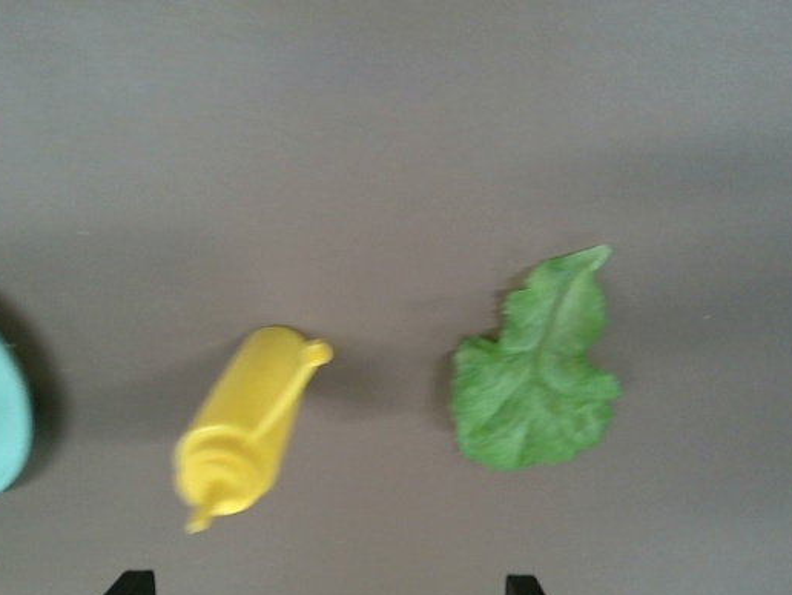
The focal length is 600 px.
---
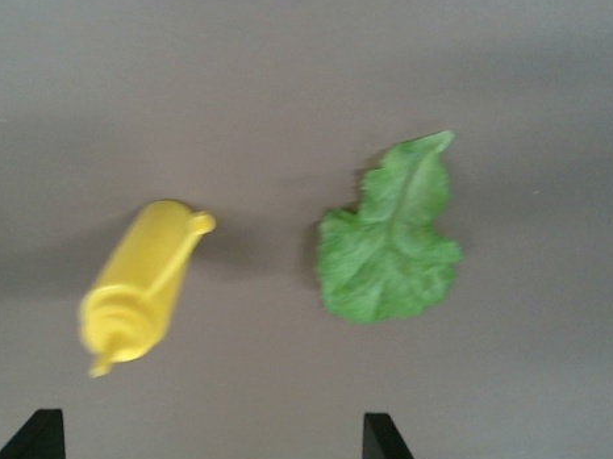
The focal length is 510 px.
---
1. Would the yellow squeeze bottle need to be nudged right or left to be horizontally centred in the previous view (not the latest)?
right
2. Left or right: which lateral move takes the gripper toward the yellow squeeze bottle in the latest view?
left
